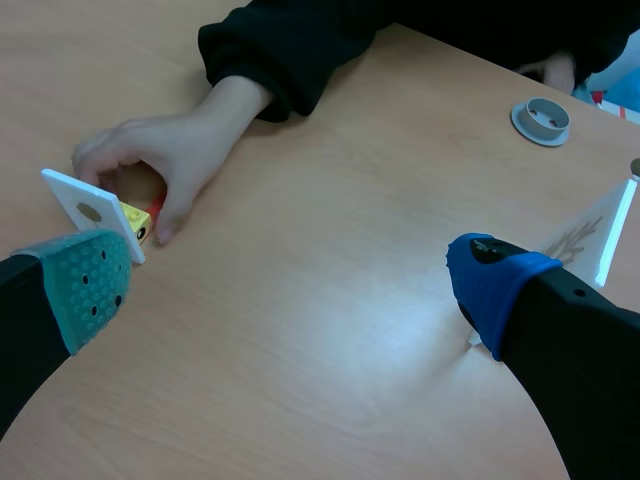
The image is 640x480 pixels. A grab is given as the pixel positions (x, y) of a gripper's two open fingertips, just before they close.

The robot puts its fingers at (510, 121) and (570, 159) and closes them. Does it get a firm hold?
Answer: No

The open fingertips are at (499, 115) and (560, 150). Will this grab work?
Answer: No

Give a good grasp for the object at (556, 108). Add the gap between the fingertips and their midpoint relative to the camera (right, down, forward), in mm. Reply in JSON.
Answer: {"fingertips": [[508, 102], [567, 139]], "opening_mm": 90, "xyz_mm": [282, -157, 517]}

